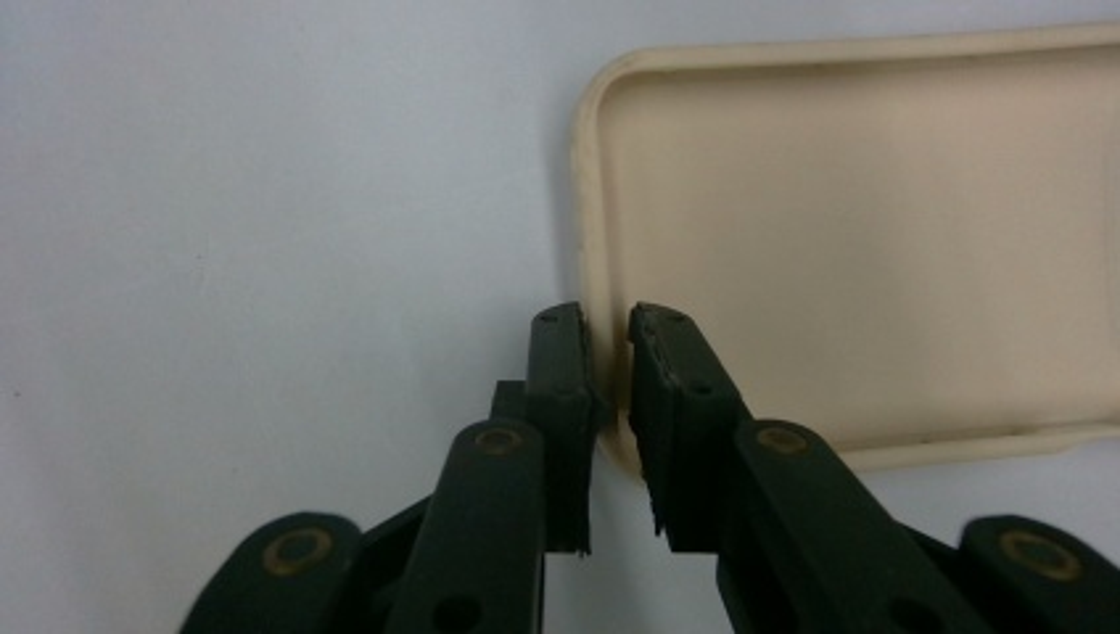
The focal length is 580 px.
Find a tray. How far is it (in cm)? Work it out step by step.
Pixel: (849, 194)
Opposite edges: (843, 44), (867, 466)
Size in pixels = sqrt((867 - 843)^2 + (466 - 44)^2) = 423 px
Physical size ≈ 8.5 cm
Depth = focal length * physical size / size in pixels = 580 * 8.5 / 423 = 11.7 cm
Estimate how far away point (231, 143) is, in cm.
10.8
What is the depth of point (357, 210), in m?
0.110
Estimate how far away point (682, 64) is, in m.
0.108
